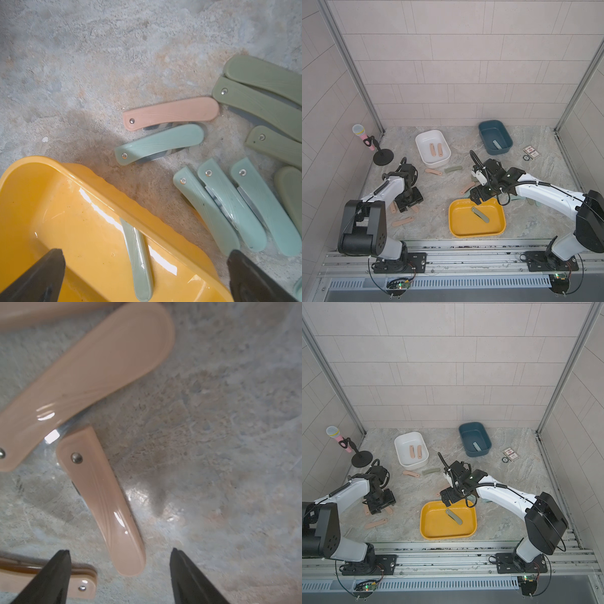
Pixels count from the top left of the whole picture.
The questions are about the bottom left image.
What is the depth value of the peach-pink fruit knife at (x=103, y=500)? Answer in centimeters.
9.0
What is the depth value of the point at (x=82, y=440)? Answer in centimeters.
7.5
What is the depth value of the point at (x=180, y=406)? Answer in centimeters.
8.3
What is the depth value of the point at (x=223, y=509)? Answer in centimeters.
11.0
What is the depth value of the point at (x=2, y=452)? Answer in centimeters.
6.8
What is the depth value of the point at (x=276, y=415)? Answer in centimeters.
9.3
